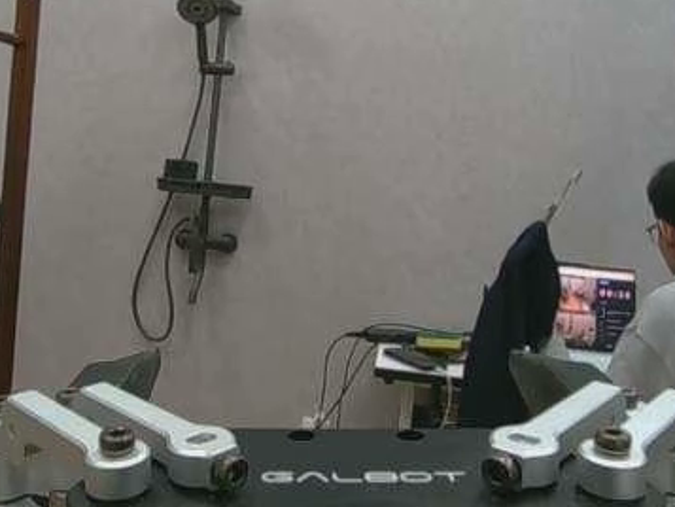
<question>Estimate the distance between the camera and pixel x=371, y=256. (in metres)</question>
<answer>around 2.29 m</answer>
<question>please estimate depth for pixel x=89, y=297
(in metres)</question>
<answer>around 2.38 m</answer>
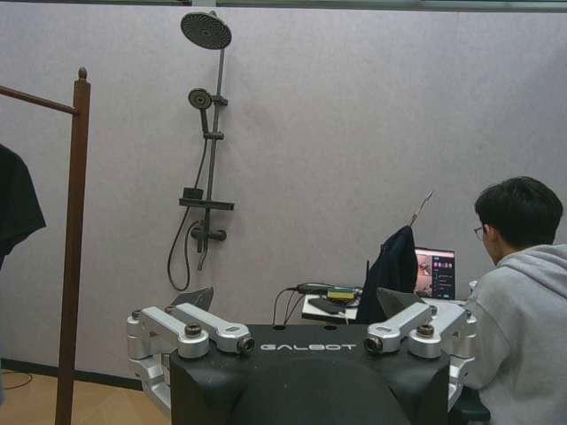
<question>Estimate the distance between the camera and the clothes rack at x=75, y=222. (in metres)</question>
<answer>around 1.20 m</answer>
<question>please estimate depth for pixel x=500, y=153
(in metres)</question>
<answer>around 1.74 m</answer>
